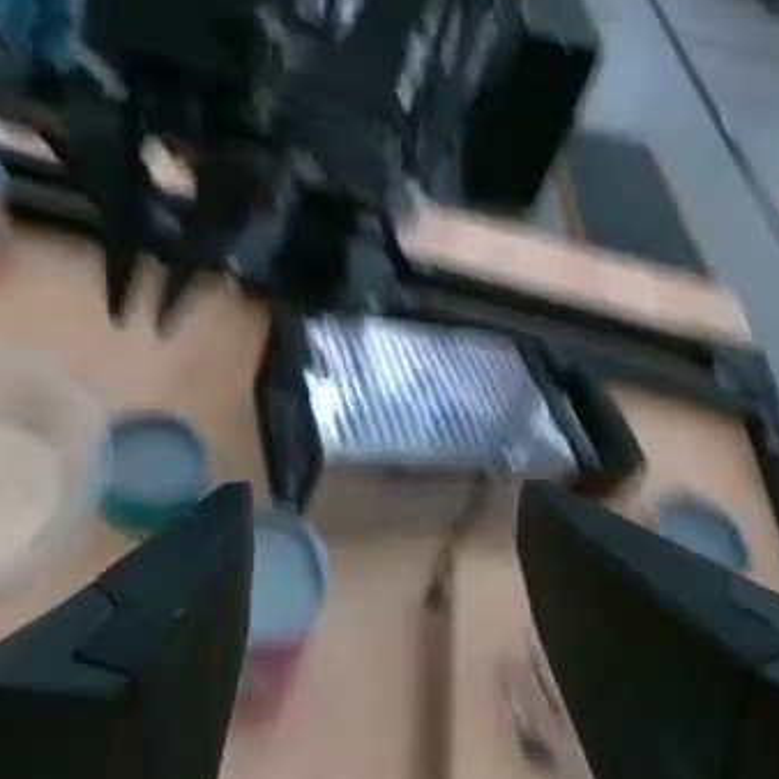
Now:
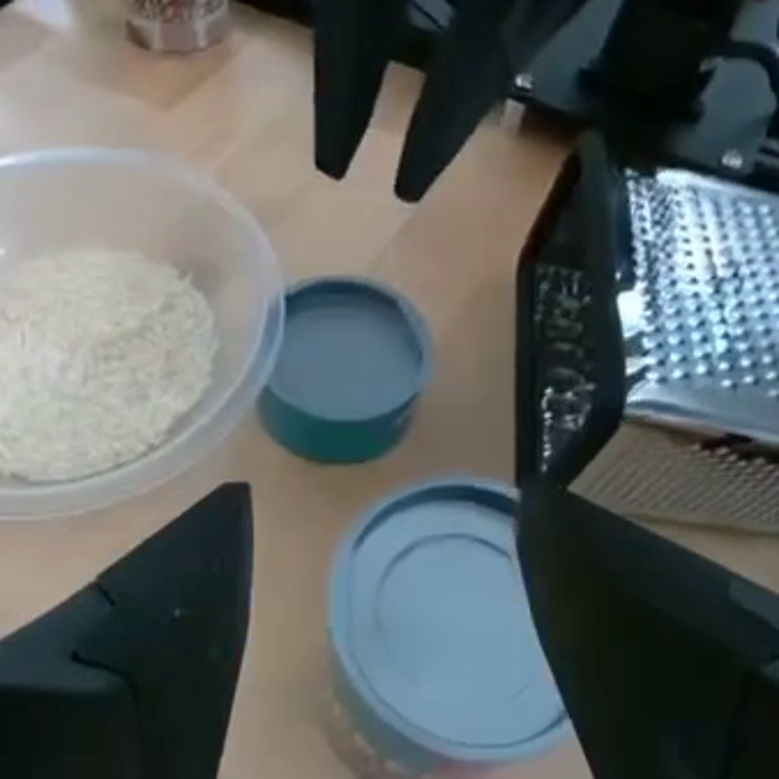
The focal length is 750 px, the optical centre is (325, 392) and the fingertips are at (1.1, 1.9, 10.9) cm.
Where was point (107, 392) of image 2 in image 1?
out of view
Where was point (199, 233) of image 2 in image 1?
[32, 399]
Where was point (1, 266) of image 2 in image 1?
out of view
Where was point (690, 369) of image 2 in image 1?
[364, 433]
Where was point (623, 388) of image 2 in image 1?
[323, 450]
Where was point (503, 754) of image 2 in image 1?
[298, 638]
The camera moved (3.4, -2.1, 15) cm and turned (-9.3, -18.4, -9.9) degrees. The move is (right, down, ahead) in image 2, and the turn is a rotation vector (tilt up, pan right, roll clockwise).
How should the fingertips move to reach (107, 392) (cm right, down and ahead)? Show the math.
Match in image 1: out of view, so can't triangulate
Depth ≈ 27.8 cm
Right of the camera = (x − centre x) × depth / focal length = (107 − 325) × 27.8 / 750 = -8.1 cm
Down from the camera = (y − centre y) × depth / focal length = (392 − 392) × 27.8 / 750 = 0.0 cm
From the fingertips = (right, down, depth) − fingertips = (-8.1, 0.0, 27.8) − (1.1, 1.9, 10.9) = (-9.2, -1.9, 16.9) cm
Between the fingers? no
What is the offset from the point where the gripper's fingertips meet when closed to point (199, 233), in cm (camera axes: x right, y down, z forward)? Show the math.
Match in image 1: (32, 399)
Lens distortion: small
Without the rotation = (32, 399) rotated by (9.3, 18.4, 9.9) degrees = (297, 252)
Parallax in x = 297 − 199 = 98 px
Pixels from centre = 297 − 325 = -28 px
Depth = (focal length × move right − pixels from centre × move ahead) / parallax = (750 × 3.4 − (-28) × 15) / 98 = (2550 − (-420)) / 98 = 2970 / 98 = 30.3 cm
Right of the camera = (x − centre x) × depth / focal length = (199 − 325) × 30.3 / 750 = -5.1 cm
Down from the camera = (y − centre y) × depth / focal length = (233 − 392) × 30.3 / 750 = -6.4 cm
From the fingertips = (right, down, depth) − fingertips = (-5.1, -6.4, 30.3) − (1.1, 1.9, 10.9) = (-6.2, -8.3, 19.4) cm
Between the fingers? no
